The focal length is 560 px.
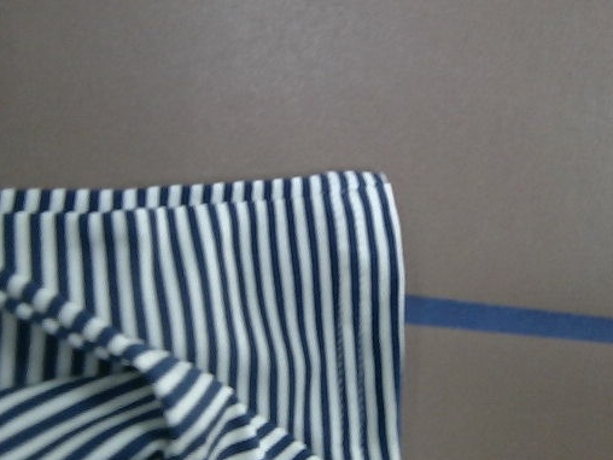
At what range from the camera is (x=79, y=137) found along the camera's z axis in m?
0.15

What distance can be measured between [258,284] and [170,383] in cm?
3.9

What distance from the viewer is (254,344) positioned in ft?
0.53

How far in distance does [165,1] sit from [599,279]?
0.606ft

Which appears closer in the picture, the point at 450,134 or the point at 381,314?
the point at 381,314

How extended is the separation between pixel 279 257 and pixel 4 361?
0.08 meters

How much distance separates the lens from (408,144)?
0.19m

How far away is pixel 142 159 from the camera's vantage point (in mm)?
157

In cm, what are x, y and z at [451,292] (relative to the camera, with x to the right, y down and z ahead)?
(5.0, 2.2, 19.2)

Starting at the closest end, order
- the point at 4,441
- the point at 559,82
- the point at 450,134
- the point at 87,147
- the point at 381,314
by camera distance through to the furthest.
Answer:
1. the point at 4,441
2. the point at 87,147
3. the point at 381,314
4. the point at 450,134
5. the point at 559,82

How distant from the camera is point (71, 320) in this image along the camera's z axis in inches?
5.50

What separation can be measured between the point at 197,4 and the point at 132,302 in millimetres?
90

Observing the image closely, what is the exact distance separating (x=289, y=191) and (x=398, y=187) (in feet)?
0.14

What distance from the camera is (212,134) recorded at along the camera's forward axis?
0.17m

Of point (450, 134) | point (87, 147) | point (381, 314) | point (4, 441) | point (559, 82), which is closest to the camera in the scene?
point (4, 441)

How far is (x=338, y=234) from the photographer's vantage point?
0.565 ft

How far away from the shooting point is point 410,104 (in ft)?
0.63

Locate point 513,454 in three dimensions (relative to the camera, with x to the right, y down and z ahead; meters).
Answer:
(0.073, 0.079, 0.197)

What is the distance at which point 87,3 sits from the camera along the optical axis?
155 millimetres

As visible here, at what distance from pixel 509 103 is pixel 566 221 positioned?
5.0 centimetres

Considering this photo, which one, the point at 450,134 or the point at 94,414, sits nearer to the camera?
the point at 94,414

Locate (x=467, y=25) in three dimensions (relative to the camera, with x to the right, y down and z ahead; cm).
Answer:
(5.9, -7.4, 20.5)
